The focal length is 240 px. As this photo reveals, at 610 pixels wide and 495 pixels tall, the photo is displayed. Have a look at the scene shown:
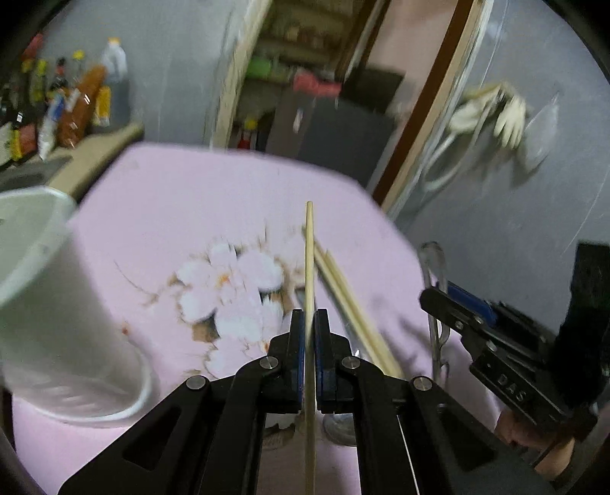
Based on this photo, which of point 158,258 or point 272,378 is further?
point 158,258

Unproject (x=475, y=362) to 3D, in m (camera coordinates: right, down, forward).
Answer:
(0.094, 0.059, 0.095)

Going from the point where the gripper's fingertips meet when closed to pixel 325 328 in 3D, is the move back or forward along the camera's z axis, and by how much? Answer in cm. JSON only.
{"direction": "back", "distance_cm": 2.7}

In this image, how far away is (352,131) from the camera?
1022 mm

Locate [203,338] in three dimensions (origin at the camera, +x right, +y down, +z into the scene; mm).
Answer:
(-76, 60, 154)

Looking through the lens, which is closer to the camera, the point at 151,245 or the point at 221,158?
the point at 151,245

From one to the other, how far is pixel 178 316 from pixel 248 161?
305 mm

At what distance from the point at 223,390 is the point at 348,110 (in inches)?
45.68

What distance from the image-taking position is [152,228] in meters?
0.21

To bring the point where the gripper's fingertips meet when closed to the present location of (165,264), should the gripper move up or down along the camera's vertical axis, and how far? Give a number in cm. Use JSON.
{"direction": "up", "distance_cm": 2.8}

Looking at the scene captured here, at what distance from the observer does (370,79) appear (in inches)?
40.84

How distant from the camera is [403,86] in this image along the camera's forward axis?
92.1 cm

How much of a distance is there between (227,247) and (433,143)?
2.877ft

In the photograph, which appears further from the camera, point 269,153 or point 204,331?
point 269,153

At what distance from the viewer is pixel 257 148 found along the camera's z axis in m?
1.54

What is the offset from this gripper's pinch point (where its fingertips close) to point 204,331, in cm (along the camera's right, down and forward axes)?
(-7.6, 2.2, 2.8)

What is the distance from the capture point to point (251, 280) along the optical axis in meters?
0.21

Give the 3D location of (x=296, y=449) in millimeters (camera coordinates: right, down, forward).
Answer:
(-7, 126, 115)

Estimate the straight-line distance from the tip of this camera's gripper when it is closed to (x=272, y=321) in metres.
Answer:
0.07

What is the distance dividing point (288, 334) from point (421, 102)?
1007mm

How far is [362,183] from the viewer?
1.29 m

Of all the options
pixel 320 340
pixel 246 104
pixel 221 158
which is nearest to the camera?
pixel 320 340

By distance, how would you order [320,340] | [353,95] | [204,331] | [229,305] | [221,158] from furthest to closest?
[353,95] → [221,158] → [229,305] → [204,331] → [320,340]

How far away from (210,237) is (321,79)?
1.74m

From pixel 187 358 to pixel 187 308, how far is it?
43 mm

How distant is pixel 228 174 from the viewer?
12.93 inches

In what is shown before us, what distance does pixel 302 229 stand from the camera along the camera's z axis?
293mm
